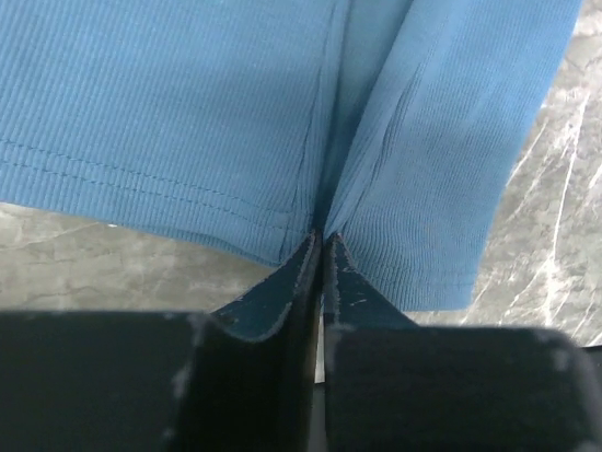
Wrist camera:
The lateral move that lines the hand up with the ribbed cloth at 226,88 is 1.3 in left.
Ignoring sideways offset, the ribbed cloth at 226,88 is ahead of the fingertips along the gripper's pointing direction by 1.5 in.
